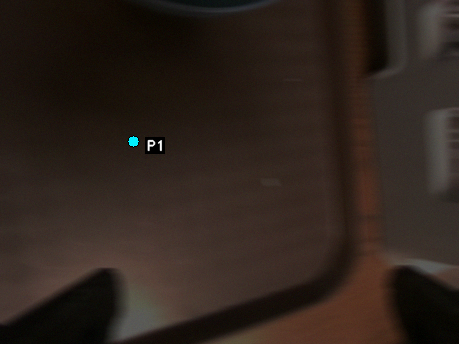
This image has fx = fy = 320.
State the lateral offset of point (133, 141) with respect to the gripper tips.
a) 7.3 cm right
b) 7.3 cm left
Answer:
b
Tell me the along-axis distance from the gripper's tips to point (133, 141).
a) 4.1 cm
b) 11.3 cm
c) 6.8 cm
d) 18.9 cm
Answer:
b
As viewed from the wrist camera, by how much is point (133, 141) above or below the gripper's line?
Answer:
0.2 cm up
